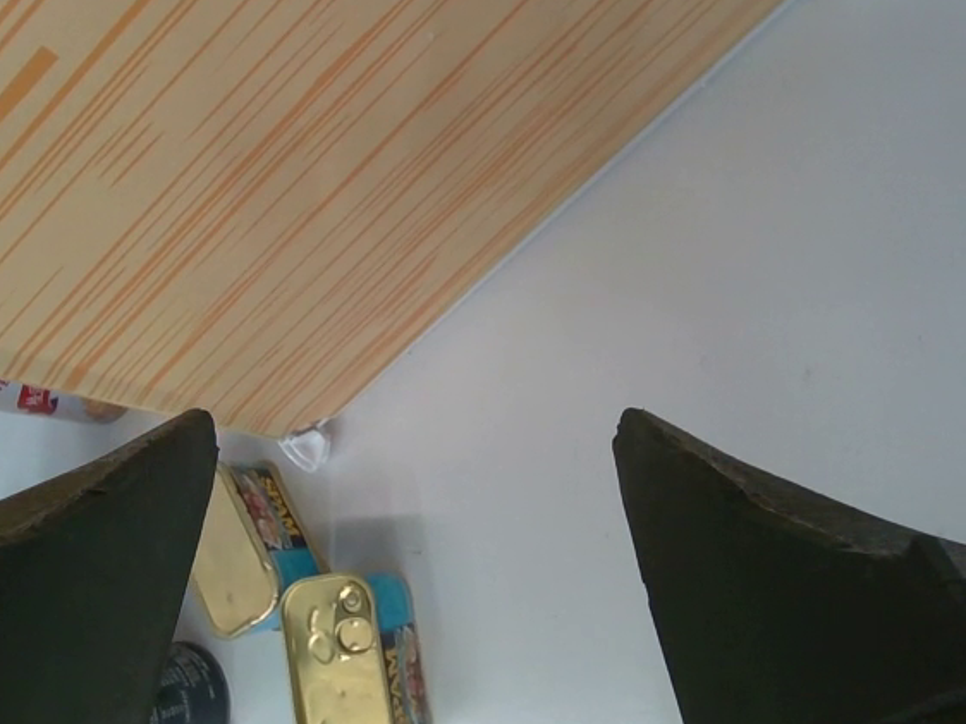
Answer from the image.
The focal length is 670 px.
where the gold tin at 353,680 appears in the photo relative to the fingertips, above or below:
below
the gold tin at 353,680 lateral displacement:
3 cm to the left
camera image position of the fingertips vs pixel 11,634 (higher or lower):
higher
